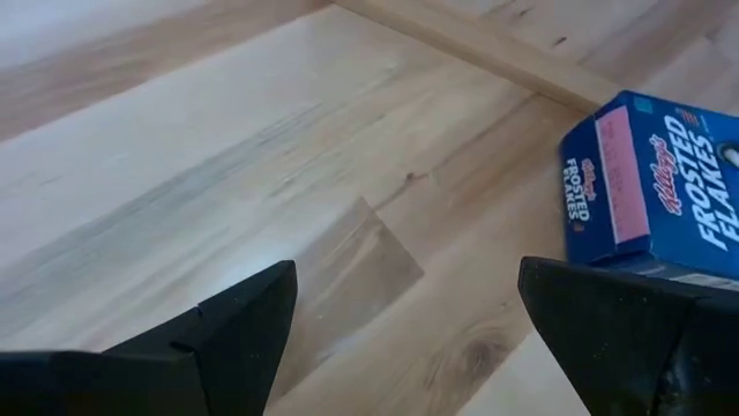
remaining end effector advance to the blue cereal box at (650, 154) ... 1.7 inches.
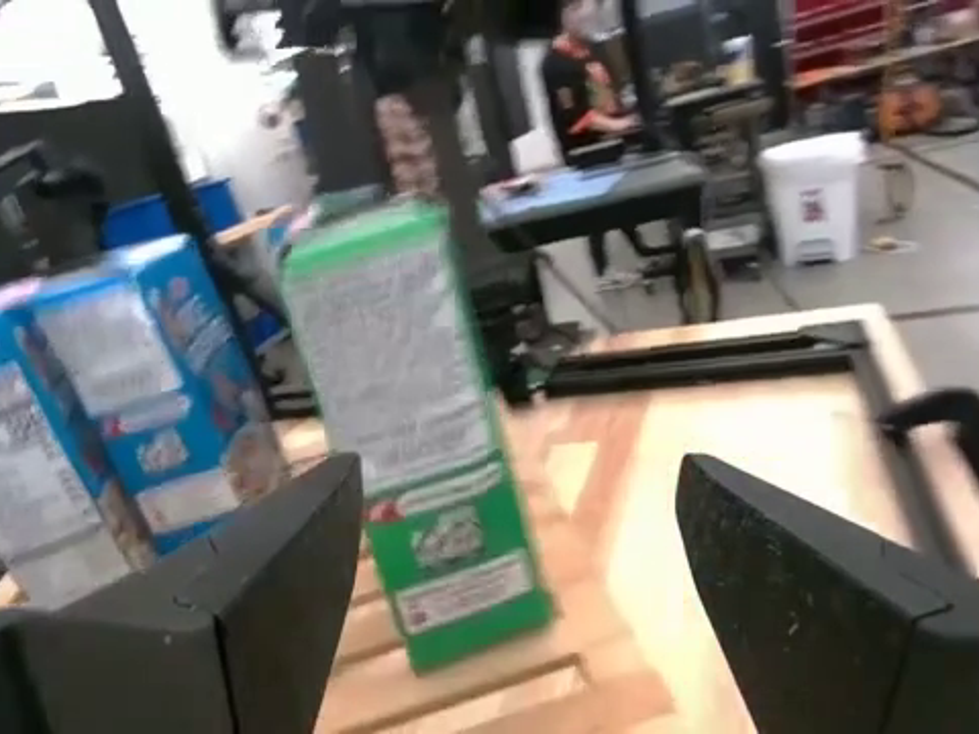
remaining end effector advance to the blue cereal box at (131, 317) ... 5.1 inches.
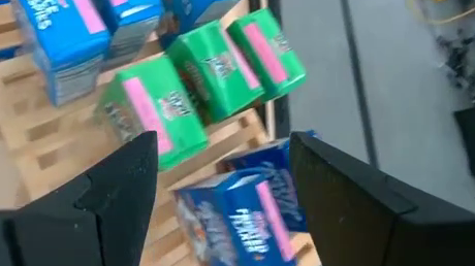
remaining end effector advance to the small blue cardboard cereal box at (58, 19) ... 4.6 inches.
